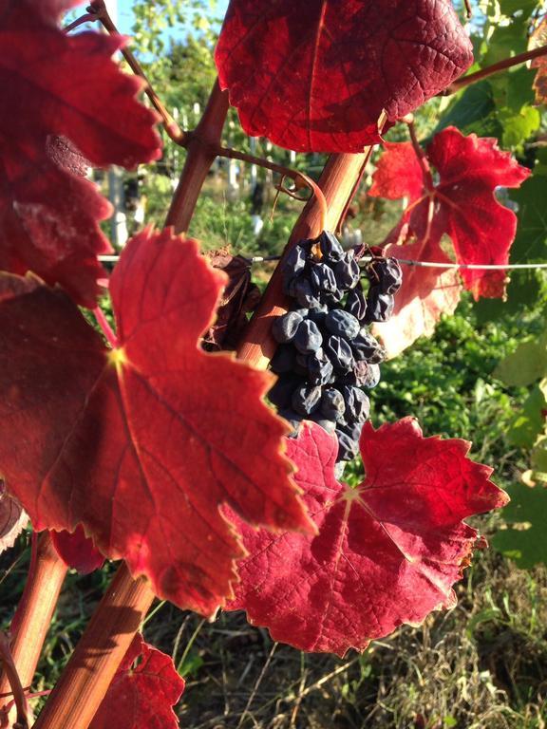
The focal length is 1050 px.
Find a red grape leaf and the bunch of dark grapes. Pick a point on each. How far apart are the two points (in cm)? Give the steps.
Red grape leaf: at (367, 539), depth ≈ 47.5 cm
Bunch of dark grapes: at (330, 338), depth ≈ 45.7 cm
Offset across the image ≈ 9.3 cm
Depth offset = 47.5 - 45.7 = 1.8 cm
Distance = sqrt(offset across the image^2 + depth offset^2) = sqrt(9.3^2 + 1.8^2) = 9.5 cm
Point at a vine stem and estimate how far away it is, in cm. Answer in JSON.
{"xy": [304, 229], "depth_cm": 45.9}
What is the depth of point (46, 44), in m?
0.339
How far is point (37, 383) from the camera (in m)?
0.367
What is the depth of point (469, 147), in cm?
59.2
